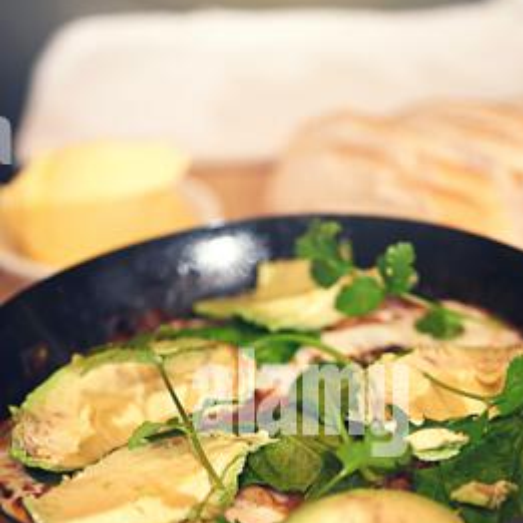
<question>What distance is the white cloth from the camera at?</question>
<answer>The white cloth is at a depth of 1207 mm.</answer>
